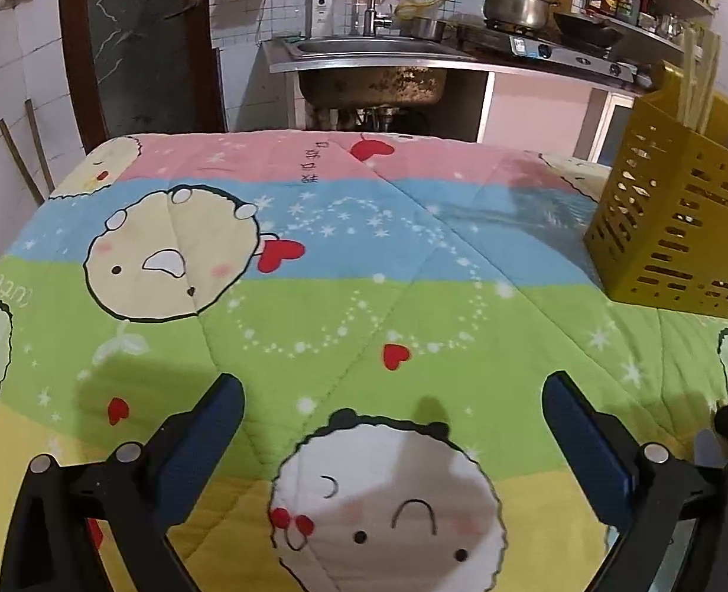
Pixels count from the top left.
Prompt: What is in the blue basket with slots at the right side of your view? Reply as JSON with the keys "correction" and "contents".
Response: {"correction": "the slotted basket is mustard yellow, not blue", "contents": "what look like chopsticks"}

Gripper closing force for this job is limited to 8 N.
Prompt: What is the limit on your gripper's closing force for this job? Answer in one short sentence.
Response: My closing force is limited to 8 N.

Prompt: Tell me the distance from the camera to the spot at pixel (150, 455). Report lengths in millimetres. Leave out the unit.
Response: 71

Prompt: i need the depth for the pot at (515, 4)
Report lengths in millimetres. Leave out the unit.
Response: 860

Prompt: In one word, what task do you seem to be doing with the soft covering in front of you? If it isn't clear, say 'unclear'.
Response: unclear

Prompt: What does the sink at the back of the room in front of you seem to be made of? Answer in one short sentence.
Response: It seems to be made of metal, probably stainless steel.

